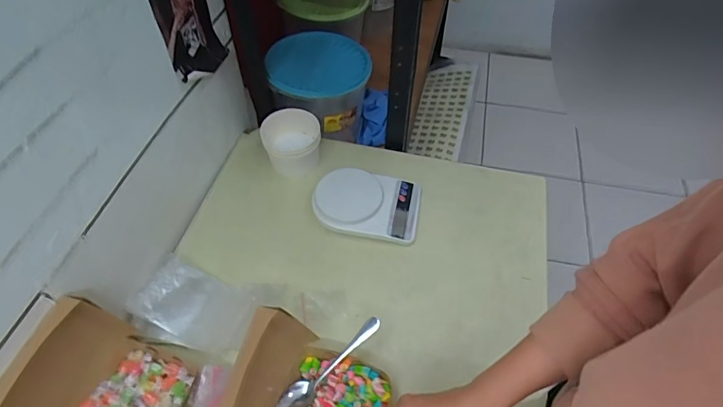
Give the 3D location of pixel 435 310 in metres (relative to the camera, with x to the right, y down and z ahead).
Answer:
(0.111, 0.162, 0.676)

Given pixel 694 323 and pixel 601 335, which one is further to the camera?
pixel 601 335

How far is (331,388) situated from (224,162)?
18.59 inches

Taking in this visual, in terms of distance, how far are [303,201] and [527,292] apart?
1.285ft

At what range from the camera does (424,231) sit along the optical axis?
0.74m

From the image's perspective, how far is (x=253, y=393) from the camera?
0.56 meters

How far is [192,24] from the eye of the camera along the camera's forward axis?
0.65 m

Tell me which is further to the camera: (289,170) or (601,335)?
(289,170)

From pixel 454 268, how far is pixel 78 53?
56.9 centimetres

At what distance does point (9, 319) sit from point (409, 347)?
472mm

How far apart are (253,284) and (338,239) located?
0.15 metres

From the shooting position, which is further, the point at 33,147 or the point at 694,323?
the point at 33,147

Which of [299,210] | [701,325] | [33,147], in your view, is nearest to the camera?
[701,325]

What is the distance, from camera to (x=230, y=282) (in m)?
0.70

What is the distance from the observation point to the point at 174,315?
0.65 m

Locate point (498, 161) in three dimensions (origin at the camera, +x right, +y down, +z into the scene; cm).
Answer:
(54.7, -16.8, 178.8)

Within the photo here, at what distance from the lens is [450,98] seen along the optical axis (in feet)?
4.53

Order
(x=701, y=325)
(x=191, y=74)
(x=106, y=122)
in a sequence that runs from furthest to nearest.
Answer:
1. (x=191, y=74)
2. (x=106, y=122)
3. (x=701, y=325)

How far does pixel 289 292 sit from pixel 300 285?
0.066 ft

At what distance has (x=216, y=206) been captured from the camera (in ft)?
2.72

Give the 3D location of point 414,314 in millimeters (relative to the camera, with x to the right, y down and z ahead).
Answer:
(80, 166, 670)

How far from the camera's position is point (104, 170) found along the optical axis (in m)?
0.55

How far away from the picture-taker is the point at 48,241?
0.48 meters
